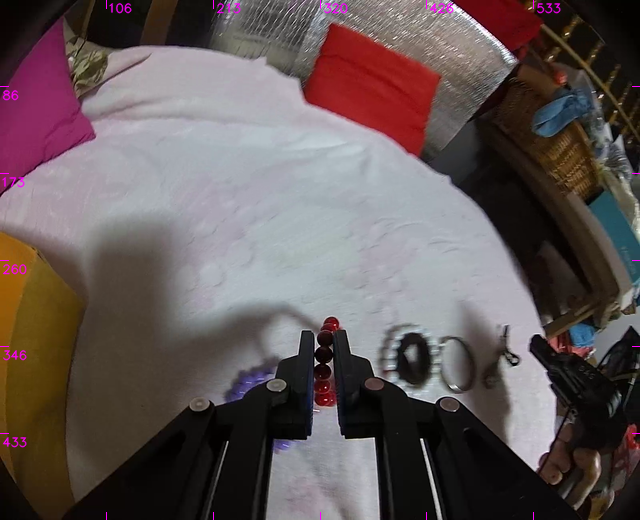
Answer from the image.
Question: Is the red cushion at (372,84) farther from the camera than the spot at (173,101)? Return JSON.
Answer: {"result": true}

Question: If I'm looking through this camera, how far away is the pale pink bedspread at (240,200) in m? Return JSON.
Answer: {"result_m": 0.215}

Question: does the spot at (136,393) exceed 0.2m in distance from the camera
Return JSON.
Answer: {"result": false}

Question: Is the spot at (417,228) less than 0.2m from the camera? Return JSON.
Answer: {"result": false}

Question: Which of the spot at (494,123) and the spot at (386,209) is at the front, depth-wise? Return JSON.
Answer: {"result": "spot at (386,209)"}

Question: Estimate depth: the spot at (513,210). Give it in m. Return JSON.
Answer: {"result_m": 0.773}

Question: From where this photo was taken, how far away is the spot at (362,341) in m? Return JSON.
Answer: {"result_m": 0.188}

